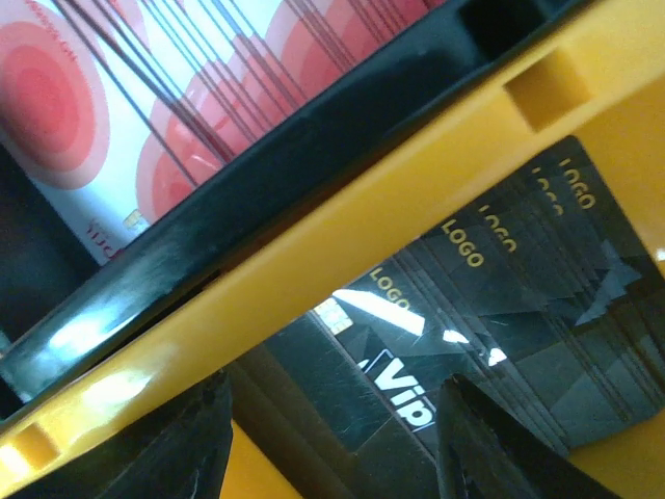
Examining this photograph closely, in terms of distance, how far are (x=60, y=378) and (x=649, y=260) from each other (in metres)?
0.14

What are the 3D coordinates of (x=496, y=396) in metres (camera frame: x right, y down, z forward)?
(0.051, 0.046, 0.125)

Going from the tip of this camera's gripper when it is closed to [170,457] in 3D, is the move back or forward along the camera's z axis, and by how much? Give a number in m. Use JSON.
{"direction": "back", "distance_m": 0.032}

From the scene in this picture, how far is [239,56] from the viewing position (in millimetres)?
106

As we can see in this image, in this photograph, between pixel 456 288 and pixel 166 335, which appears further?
pixel 456 288

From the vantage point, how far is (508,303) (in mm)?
116

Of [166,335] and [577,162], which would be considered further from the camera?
[577,162]

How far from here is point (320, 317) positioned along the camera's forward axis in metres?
0.13

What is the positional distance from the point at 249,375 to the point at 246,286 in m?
0.09

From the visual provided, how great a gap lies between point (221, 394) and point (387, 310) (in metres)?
0.06

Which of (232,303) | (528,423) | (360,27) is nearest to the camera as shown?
(232,303)

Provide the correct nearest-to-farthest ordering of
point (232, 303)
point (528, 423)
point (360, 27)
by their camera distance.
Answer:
point (232, 303)
point (360, 27)
point (528, 423)

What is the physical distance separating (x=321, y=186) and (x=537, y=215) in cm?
7.3

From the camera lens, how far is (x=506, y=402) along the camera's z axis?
12.5 cm

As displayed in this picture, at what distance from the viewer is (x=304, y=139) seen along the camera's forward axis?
0.206ft

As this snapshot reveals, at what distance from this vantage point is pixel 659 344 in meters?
0.11

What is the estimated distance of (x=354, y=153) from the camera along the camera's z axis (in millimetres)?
61

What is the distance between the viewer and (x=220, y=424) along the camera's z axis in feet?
0.28

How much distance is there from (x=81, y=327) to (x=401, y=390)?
9.4 cm

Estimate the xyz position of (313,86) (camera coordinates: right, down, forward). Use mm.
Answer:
(-5, -42, 105)

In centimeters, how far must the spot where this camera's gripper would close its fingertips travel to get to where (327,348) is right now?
3.4

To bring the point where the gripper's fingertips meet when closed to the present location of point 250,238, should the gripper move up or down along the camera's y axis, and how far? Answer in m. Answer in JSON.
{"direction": "up", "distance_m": 0.034}

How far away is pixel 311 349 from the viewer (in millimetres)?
131

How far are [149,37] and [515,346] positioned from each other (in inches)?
5.29

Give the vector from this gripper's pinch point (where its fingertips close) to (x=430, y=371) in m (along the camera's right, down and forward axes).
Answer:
(0.029, 0.006, 0.030)

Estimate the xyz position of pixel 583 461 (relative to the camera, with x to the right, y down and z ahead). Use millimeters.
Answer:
(76, 64, 121)

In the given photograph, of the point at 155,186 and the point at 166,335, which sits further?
the point at 155,186
